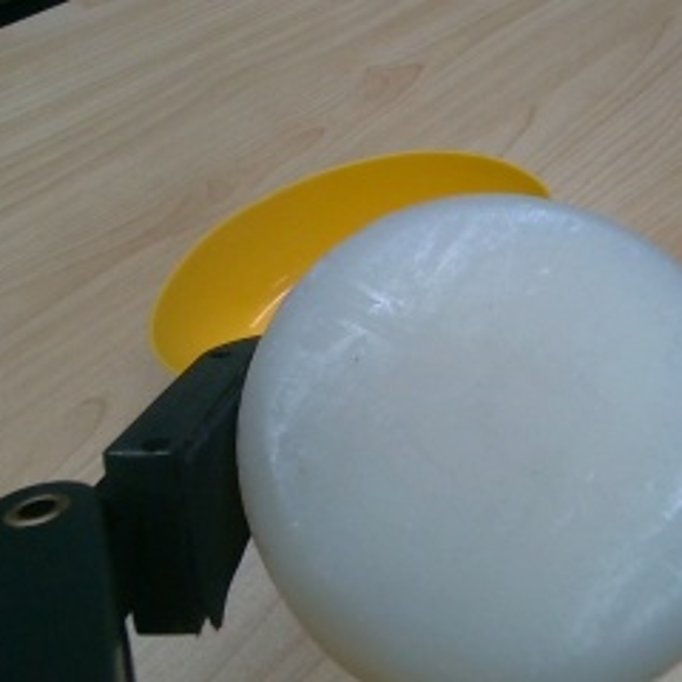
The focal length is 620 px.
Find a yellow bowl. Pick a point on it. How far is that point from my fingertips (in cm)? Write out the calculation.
Where the fingertips would meet: at (476, 382), depth: about 11.4 cm
Yellow bowl: at (240, 268), depth: about 19.5 cm
Forward = object depth - fingertip depth = 19.5 - 11.4 = 8.1 cm
Right of the fingertips: about -6.8 cm
Down from the fingertips: about -3.1 cm
Straight-line distance = sqrt(forward^2 + right^2 + down^2) = sqrt(8.1^2 + (-6.8)^2 + (-3.1)^2) = 11.0 cm
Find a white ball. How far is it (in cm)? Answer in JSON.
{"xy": [510, 447], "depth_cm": 6.7}
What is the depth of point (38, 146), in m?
0.285
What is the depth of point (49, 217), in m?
0.262
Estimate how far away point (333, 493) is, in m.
0.067
